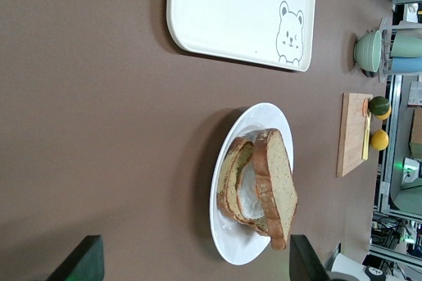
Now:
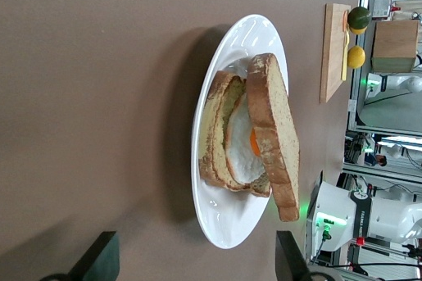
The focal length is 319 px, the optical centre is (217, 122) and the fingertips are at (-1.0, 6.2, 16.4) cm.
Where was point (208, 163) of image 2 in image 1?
[223, 196]
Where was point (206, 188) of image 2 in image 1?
[221, 217]
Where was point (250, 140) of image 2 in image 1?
[255, 186]
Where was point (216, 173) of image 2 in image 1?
[228, 204]
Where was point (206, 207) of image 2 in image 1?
[219, 229]
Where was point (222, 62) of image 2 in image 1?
[240, 131]
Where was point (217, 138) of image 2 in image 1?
[231, 180]
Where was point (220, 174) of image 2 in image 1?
[231, 207]
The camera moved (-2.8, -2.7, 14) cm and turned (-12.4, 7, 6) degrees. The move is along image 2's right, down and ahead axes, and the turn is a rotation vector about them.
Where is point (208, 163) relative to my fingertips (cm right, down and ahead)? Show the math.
Same point in image 1: (223, 196)
Lens distortion: small
Corrected for the turn = (223, 196) rotated by (12.4, -7, -6) degrees = (188, 127)
Shift in y = 127 - 163 = -36 px
Pixels from centre = 127 - 122 = 5 px
Depth = (focal length * move down - pixels from centre * move ahead) / shift = (319 * (-2.7) - 5 * 14) / (-36) = (-861.3 - 70) / (-36) = -931.3 / (-36) = 25.9 cm
Right of the camera = (x - centre x) * depth / focal length = (208 - 217) * 25.9 / 319 = -0.7 cm
Down from the camera = (y - centre y) * depth / focal length = (163 - 122) * 25.9 / 319 = 3.3 cm
Offset = (right, down, depth) - fingertips = (-0.7, 3.3, 25.9) - (-1.0, 6.2, 16.4) = (0.3, -2.9, 9.5) cm
Between the fingers? no
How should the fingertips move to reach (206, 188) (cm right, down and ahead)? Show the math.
Same point in image 1: (221, 217)
Lens distortion: small
Corrected for the turn = (221, 217) rotated by (12.4, -7, -6) degrees = (188, 147)
Shift in y = 147 - 188 = -41 px
Pixels from centre = 147 - 122 = 25 px
Depth = (focal length * move down - pixels from centre * move ahead) / shift = (319 * (-2.7) - 25 * 14) / (-41) = (-861.3 - 350) / (-41) = -1211.3 / (-41) = 29.5 cm
Right of the camera = (x - centre x) * depth / focal length = (206 - 217) * 29.5 / 319 = -1.0 cm
Down from the camera = (y - centre y) * depth / focal length = (188 - 122) * 29.5 / 319 = 6.1 cm
Offset = (right, down, depth) - fingertips = (-1.0, 6.1, 29.5) - (-1.0, 6.2, 16.4) = (0.0, -0.1, 13.1) cm
Between the fingers? no
